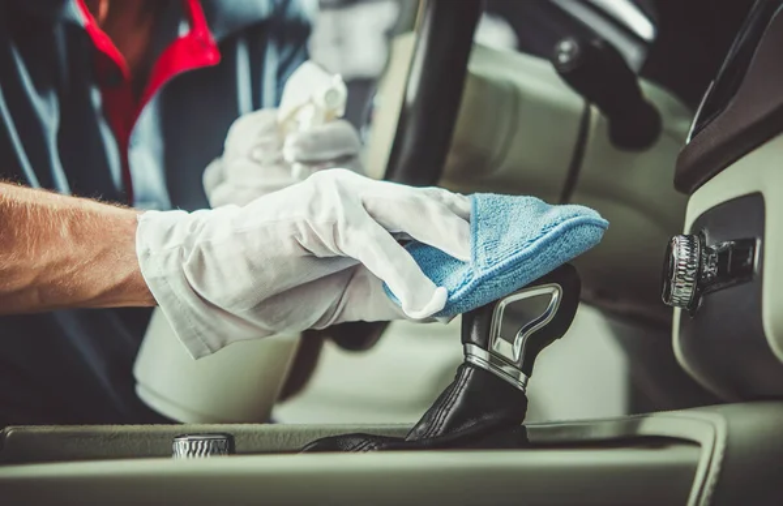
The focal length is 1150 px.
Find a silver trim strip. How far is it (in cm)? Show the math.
Position in the image: (496, 365)
Edges: (465, 348), (526, 384)
Span in pixels = sqrt((526 - 465)^2 + (384 - 348)^2) = 71 px
True span ≈ 4.1 cm
Depth = focal length * true span / span in pixels = 1150 * 4.1 / 71 = 66.4 cm
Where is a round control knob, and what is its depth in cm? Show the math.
Position in the image: (681, 271)
Edges: (677, 307), (687, 235)
Span in pixels = sqrt((687 - 677)^2 + (307 - 235)^2) = 73 px
True span ≈ 4.5 cm
Depth = focal length * true span / span in pixels = 1150 * 4.5 / 73 = 70.9 cm
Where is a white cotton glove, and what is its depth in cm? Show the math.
Position in the image: (299, 258)
Edges: (148, 282), (469, 230)
Span in pixels = sqrt((469 - 148)^2 + (282 - 230)^2) = 325 px
True span ≈ 18.9 cm
Depth = focal length * true span / span in pixels = 1150 * 18.9 / 325 = 66.9 cm
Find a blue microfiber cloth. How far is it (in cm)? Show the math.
Position in the image: (508, 248)
Edges: (390, 295), (597, 214)
Span in pixels = sqrt((597 - 390)^2 + (295 - 214)^2) = 222 px
True span ≈ 12.3 cm
Depth = focal length * true span / span in pixels = 1150 * 12.3 / 222 = 63.7 cm
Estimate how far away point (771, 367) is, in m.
0.68
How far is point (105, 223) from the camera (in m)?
0.69
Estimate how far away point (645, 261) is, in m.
1.07
